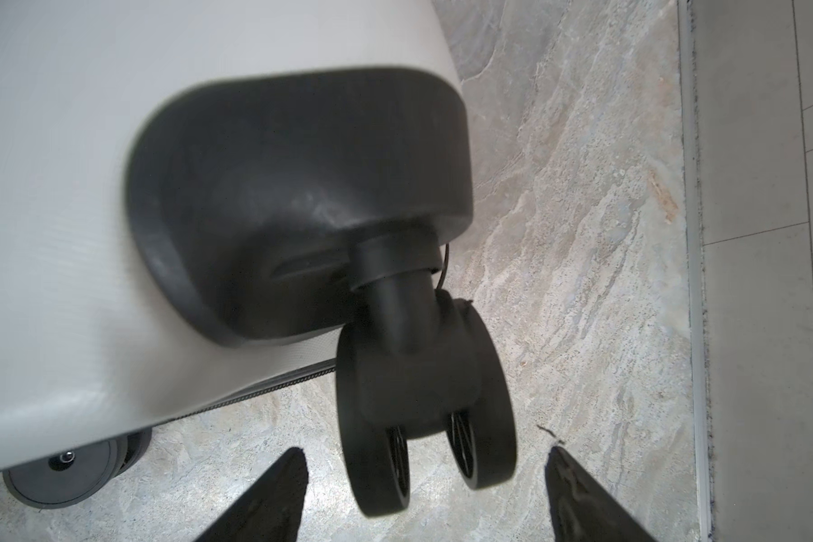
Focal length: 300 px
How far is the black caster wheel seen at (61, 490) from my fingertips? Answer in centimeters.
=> 27.2
